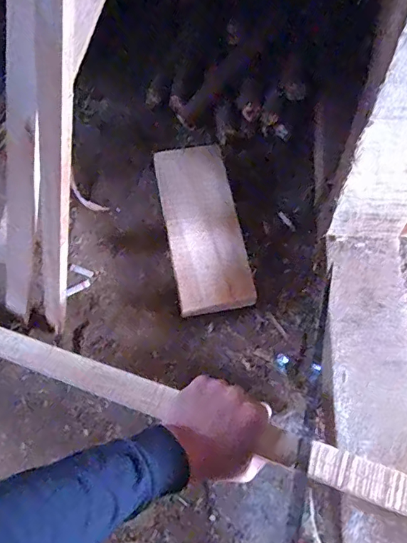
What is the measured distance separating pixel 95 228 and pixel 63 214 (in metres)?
0.240

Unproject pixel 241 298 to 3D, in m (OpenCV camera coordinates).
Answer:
(0.050, 0.035, 0.607)

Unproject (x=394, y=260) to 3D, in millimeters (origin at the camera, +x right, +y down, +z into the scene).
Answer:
(231, -13, 564)

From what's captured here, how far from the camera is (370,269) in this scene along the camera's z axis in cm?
56.0

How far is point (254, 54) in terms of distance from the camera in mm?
707

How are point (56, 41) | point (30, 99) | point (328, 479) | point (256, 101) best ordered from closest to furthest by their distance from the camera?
1. point (56, 41)
2. point (30, 99)
3. point (328, 479)
4. point (256, 101)

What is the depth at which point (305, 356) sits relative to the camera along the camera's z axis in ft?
1.934

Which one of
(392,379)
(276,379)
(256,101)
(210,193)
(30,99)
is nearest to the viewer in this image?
(30,99)

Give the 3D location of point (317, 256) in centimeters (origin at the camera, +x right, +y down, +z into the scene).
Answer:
(15.6, -2.1, 63.9)

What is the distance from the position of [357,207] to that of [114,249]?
1.095 feet

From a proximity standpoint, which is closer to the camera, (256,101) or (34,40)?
(34,40)

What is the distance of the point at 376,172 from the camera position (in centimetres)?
47.6

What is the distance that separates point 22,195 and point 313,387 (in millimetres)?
399

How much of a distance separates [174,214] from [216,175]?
82 millimetres

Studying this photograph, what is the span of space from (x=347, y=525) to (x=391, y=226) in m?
0.322

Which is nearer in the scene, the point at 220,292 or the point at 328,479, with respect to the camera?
the point at 328,479

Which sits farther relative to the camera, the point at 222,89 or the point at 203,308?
the point at 222,89

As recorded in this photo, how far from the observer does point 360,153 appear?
448mm

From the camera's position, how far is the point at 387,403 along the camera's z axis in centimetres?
48.8

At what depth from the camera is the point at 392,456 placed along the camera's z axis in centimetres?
46.4

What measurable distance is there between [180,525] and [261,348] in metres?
0.224

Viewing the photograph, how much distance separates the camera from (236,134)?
727 millimetres

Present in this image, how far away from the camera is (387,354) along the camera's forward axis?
0.512 meters
